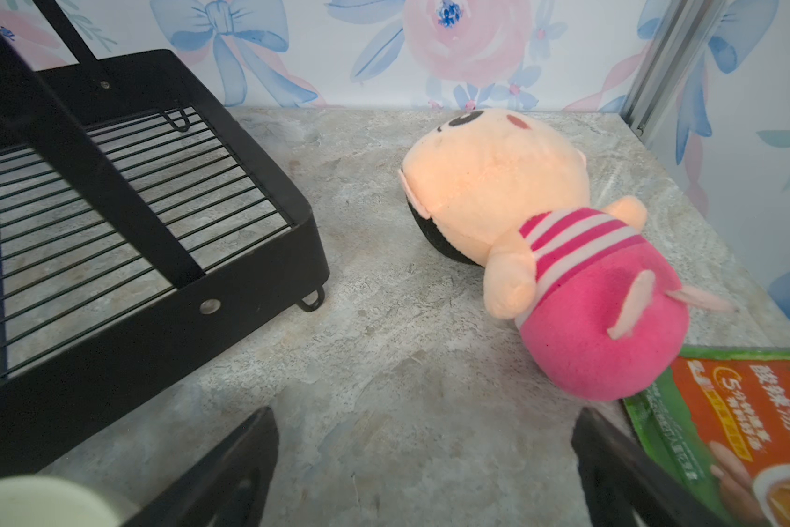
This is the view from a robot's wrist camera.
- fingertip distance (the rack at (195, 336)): 12.9 cm.
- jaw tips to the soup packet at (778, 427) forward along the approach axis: 4.7 cm.
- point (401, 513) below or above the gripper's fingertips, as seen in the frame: Below.
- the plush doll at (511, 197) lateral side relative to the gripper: Right.
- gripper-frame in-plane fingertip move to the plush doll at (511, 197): 4.3 cm to the right, then 3.4 cm up.
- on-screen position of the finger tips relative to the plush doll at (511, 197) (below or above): Below.
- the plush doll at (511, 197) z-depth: 17.0 cm.
